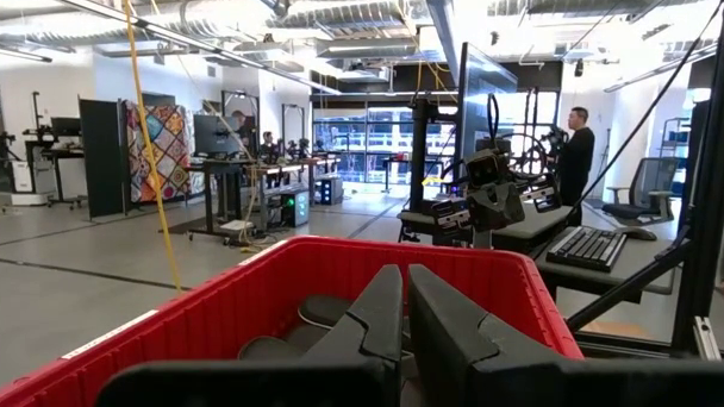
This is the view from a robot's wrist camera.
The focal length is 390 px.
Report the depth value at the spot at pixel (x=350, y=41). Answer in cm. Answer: Looks like 565.8 centimetres.
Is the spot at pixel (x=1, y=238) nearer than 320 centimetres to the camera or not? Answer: Nope
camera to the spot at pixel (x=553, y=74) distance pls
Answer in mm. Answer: Estimated at 5776 millimetres.
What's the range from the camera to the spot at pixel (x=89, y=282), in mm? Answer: About 3410 millimetres from the camera.
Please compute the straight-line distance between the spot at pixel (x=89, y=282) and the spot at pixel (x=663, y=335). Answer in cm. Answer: 404.9 centimetres or so.
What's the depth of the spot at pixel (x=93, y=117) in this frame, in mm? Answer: About 5608 millimetres.
